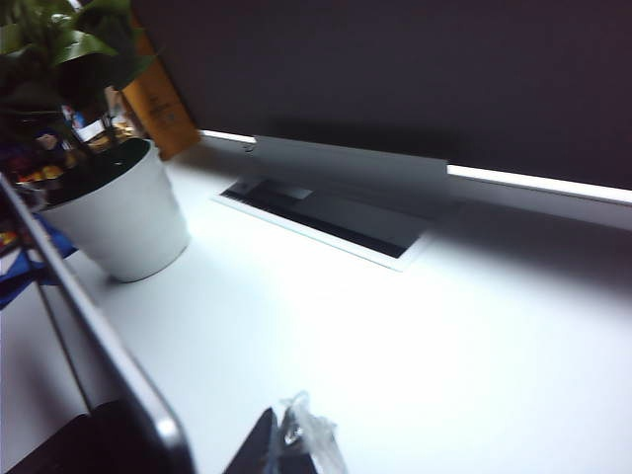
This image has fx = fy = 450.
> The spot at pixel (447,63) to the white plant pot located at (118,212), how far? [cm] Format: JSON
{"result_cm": 38.3}
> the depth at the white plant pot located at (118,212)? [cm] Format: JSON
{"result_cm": 50.2}
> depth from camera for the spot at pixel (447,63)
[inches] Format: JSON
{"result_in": 17.3}
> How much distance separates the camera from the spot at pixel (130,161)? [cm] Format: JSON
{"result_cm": 58.5}
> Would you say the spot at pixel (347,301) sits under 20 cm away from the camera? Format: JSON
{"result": false}
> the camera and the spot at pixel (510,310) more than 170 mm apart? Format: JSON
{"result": true}
